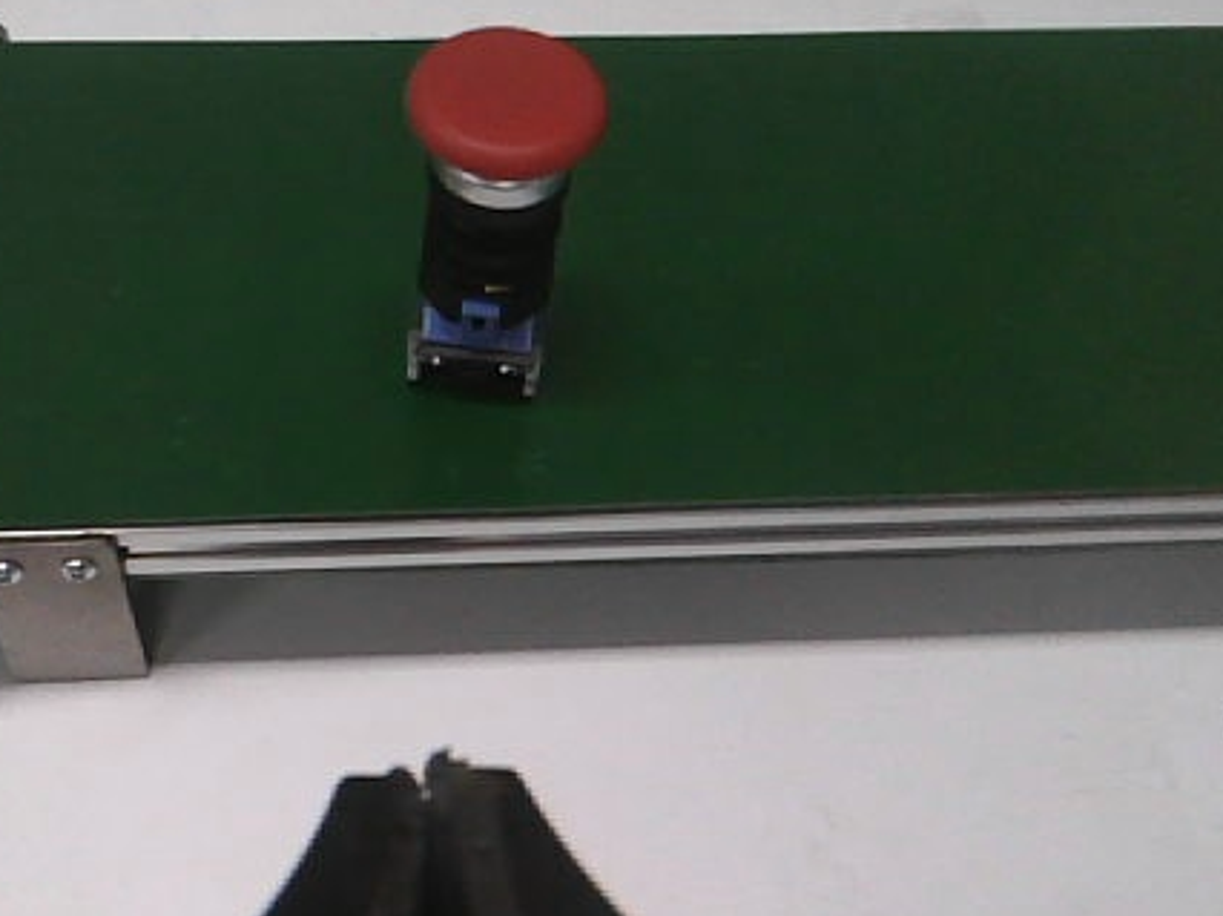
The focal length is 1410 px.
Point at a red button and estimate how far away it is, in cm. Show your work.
Pixel: (509, 101)
Edges: (409, 104), (604, 104)
Span in pixels = 604 − 409 = 195 px
True span ≈ 3.8 cm
Depth = focal length × true span / span in pixels = 1410 × 3.8 / 195 = 27.5 cm
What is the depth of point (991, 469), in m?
0.32
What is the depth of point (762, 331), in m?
0.34
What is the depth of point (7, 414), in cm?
31.9
